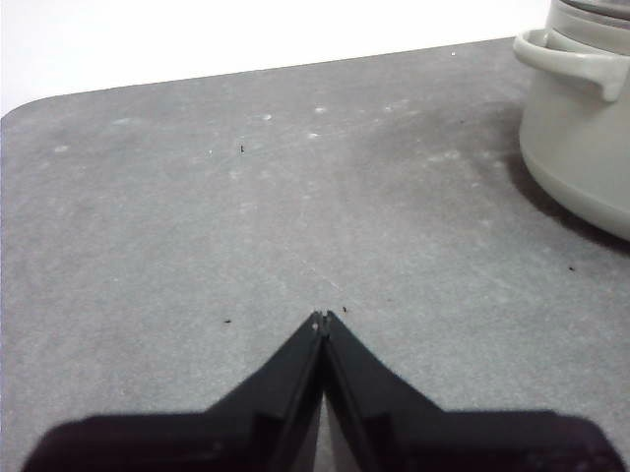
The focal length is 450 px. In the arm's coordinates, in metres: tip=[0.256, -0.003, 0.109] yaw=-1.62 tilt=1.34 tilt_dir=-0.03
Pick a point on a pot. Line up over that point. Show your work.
Pot: at (583, 109)
Going straight down, the gripper lands: below the picture
Gap right in the picture ~ 0.156 m
Gap up in the picture ~ 0.170 m
Picture right, in the arm's axes = (cos(yaw), sin(yaw)) = (cos(-1.62), sin(-1.62)) = (-0.049, -0.999)
Picture up, in the arm's axes = (-sin(yaw), cos(yaw)) = (0.999, -0.049)
Move = gap right * picture right + gap up * picture up = 0.156 * (-0.049, -0.999) + 0.170 * (0.999, -0.049) = (0.162, -0.164) m
Target = tip + move = (0.256, -0.003) + (0.162, -0.164) = (0.418, -0.167) m
Length of the move = sqrt(0.162**2 + (-0.164)**2) = 0.231 m
Lined up to begin with (within 0.02 m)? 0.231 >= 0.02, so no
